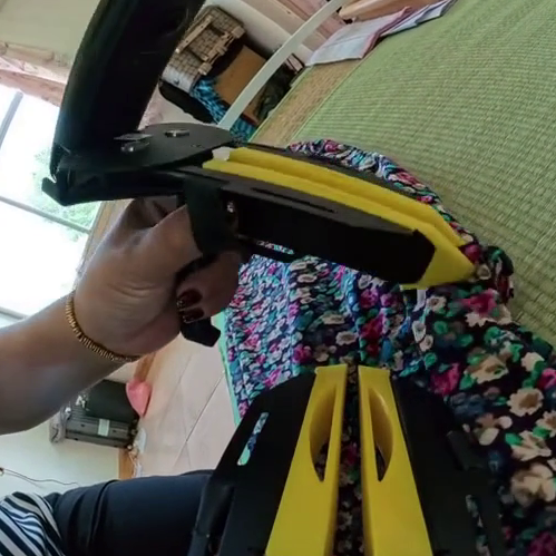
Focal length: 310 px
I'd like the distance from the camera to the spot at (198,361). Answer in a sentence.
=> The camera is 1645 mm from the spot at (198,361).
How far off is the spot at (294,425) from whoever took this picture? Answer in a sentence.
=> Its depth is about 82 mm.
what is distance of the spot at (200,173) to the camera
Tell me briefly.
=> Estimated at 109 mm.
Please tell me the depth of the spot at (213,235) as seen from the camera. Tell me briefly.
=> Maybe 111 mm.
